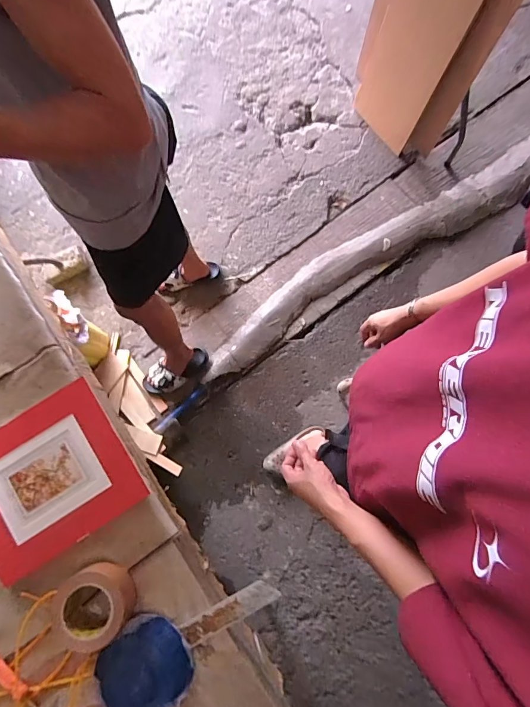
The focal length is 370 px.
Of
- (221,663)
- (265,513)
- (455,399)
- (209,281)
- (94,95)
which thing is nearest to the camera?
(455,399)

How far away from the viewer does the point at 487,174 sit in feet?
5.330

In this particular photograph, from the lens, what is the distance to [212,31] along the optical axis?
180.0cm

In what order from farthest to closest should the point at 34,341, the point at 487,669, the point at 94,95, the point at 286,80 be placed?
the point at 286,80
the point at 34,341
the point at 94,95
the point at 487,669

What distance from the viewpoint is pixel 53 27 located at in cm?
41.2

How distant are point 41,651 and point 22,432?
0.368 meters

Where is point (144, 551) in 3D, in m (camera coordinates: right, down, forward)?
(-0.207, 0.344, 0.650)

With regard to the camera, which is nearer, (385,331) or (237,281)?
(385,331)

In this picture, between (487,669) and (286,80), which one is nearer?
(487,669)

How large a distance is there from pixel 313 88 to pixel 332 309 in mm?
1050

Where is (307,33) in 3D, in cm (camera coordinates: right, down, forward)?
(20.3, -149.5, 180.1)

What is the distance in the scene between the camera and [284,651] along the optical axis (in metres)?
1.272

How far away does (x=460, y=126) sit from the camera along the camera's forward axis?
1.639 meters

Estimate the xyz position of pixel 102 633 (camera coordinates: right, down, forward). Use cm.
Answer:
(-25.3, 43.9, 58.6)

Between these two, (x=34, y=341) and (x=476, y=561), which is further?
(x=34, y=341)

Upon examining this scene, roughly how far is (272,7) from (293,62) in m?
0.334

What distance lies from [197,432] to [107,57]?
1164mm

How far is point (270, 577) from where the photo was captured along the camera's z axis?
1318mm

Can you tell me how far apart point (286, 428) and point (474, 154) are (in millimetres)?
1465

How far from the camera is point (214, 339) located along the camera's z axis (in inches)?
58.64

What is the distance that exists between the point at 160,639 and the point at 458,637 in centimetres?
53.0

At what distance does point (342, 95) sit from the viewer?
67.93 inches

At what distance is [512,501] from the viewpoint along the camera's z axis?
227 mm
